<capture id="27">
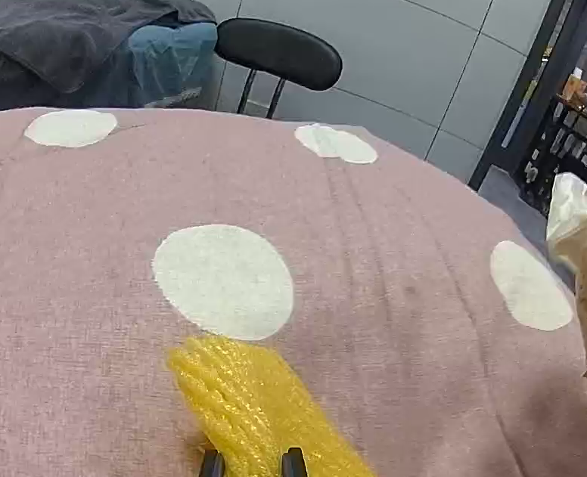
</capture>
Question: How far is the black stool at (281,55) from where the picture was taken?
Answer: Looks like 1051mm.

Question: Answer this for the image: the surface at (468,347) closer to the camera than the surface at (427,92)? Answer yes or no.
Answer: yes

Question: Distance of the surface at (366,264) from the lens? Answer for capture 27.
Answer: It's about 256mm away.

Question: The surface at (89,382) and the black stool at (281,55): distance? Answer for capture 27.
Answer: The distance is about 1025mm.

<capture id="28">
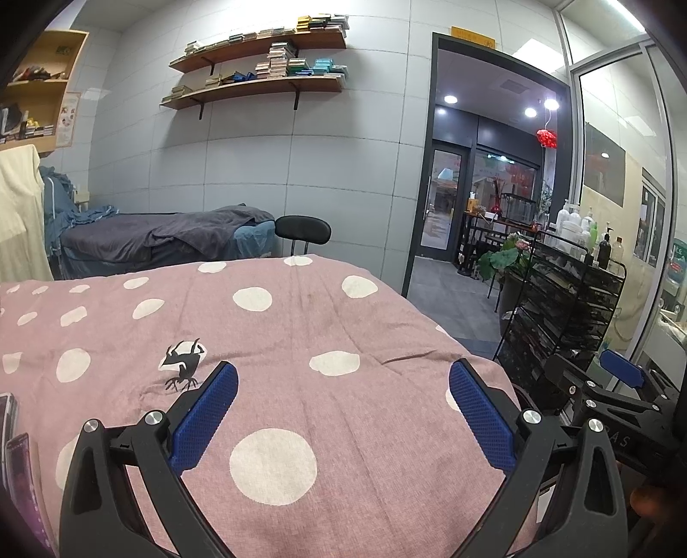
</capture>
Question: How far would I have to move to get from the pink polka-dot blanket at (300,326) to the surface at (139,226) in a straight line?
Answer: It's about 1282mm.

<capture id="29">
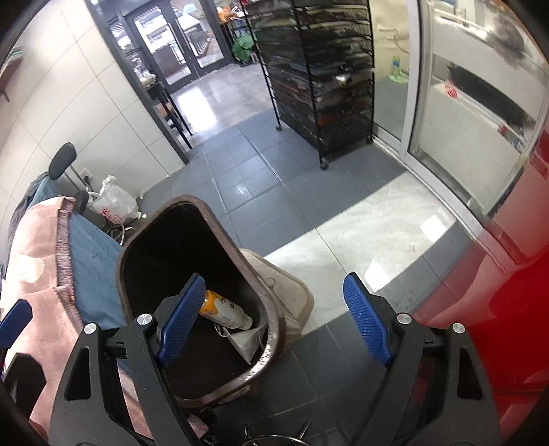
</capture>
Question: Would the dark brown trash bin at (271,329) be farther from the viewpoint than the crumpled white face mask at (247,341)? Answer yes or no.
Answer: no

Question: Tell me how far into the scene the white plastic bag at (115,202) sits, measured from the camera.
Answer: Somewhere near 1019mm.

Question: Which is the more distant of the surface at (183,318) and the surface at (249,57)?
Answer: It would be the surface at (249,57).

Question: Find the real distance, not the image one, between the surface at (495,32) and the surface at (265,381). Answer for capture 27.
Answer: They're about 1207mm apart.

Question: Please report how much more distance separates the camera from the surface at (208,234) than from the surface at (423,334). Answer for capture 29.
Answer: The gap is 336mm.

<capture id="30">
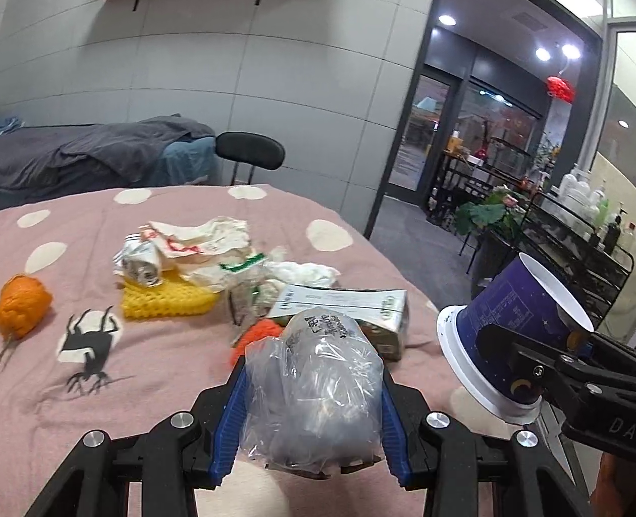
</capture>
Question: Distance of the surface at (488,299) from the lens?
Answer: About 145mm from the camera.

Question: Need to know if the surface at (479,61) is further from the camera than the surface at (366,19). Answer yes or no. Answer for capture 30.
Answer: yes

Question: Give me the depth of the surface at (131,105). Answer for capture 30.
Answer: About 1251mm from the camera.

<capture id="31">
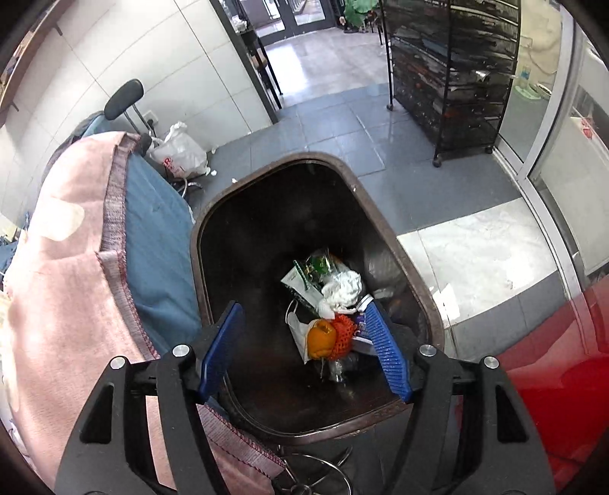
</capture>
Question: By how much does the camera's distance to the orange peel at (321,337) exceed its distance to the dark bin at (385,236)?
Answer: 176mm farther.

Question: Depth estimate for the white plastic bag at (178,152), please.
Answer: The depth is 1030mm.

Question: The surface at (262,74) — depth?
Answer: The camera is 1286mm from the surface at (262,74).

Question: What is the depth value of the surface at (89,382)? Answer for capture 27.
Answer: About 154mm from the camera.

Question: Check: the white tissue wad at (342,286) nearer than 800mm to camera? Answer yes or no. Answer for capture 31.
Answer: yes

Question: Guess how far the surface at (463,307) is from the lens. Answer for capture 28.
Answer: Around 2657mm.

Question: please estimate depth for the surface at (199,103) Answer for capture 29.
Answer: Close to 2343mm.

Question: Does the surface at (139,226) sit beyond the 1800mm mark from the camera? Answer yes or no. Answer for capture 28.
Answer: no

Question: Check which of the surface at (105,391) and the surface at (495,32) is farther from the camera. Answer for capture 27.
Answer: The surface at (495,32) is the farther one.

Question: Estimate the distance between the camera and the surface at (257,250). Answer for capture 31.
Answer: I'd say 388mm.

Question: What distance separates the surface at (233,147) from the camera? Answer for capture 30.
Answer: Looks like 1212mm.

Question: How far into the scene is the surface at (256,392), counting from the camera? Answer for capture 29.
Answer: The camera is 556mm from the surface at (256,392).

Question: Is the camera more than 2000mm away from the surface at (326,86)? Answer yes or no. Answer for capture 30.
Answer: no

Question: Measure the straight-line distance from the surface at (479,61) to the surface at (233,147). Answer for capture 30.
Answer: roughly 4255mm

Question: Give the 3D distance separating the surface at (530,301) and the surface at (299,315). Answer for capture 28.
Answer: Looks like 1306mm.

